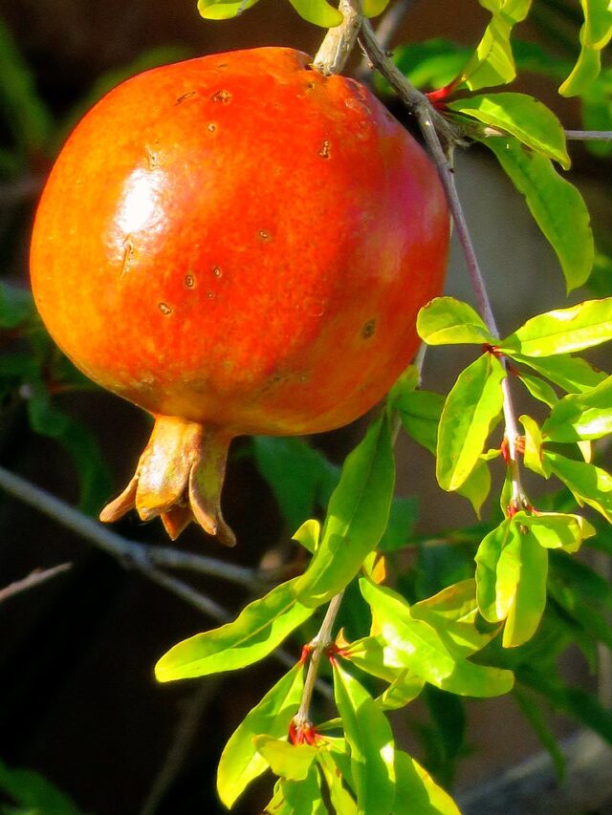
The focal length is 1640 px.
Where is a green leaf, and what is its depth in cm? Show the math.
Pixel: (353, 516)
Opposite edges: (316, 604), (385, 411)
Apparent span = √((385 − 316)² + (604 − 411)²) = 205 px
Real span ≈ 4.3 cm
Depth = focal length × real span / apparent span = 1640 × 4.3 / 205 = 34.4 cm
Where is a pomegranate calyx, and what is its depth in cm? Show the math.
Pixel: (179, 479)
Opposite edges: (149, 520), (206, 426)
Apparent span = √((206 − 149)² + (520 − 426)²) = 110 px
Real span ≈ 2.3 cm
Depth = focal length × real span / apparent span = 1640 × 2.3 / 110 = 34.3 cm
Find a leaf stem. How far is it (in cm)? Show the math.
Pixel: (442, 150)
Opposite edges: (365, 20), (526, 502)
Apparent span = √((526 − 365)² + (502 − 20)²) = 508 px
Real span ≈ 10.6 cm
Depth = focal length × real span / apparent span = 1640 × 10.6 / 508 = 34.2 cm
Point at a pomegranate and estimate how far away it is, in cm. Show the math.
Pixel: (237, 262)
Opposite edges: (142, 518), (306, 55)
Apparent span = √((306 − 142)² + (518 − 55)²) = 491 px
Real span ≈ 9.7 cm
Depth = focal length × real span / apparent span = 1640 × 9.7 / 491 = 32.4 cm
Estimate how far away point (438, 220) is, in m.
0.34
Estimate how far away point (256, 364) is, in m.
0.32
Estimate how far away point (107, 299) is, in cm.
32.1
